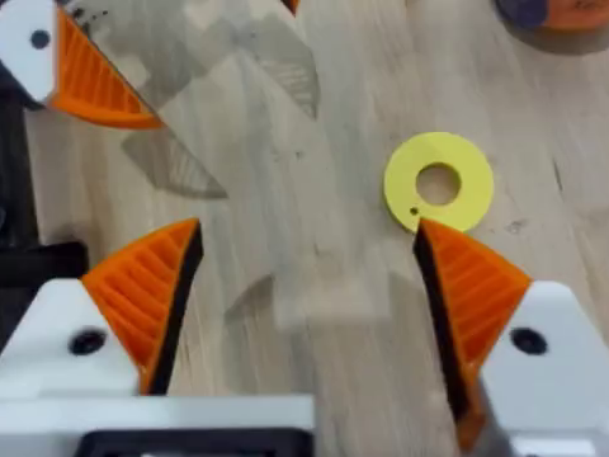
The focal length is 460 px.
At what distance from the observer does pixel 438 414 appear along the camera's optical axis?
0.376 metres

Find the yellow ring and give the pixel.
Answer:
(438, 184)

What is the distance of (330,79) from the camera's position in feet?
1.384

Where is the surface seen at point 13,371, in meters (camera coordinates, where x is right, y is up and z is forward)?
(-0.069, -0.034, 0.109)

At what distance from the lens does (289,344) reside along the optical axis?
390 mm

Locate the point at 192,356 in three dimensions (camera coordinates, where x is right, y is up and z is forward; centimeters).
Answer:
(-9.5, -10.8, 39.2)

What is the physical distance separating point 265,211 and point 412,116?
156 millimetres

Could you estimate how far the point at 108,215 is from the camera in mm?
415

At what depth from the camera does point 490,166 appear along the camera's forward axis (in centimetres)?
40.3

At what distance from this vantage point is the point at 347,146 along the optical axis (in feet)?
1.352

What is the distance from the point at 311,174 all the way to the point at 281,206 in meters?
0.039

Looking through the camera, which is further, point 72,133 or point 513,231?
point 72,133

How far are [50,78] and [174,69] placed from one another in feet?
0.674

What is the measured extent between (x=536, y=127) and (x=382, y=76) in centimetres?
14.1

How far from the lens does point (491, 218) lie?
0.396 m

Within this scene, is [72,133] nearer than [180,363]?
No

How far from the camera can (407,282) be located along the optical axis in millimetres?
392
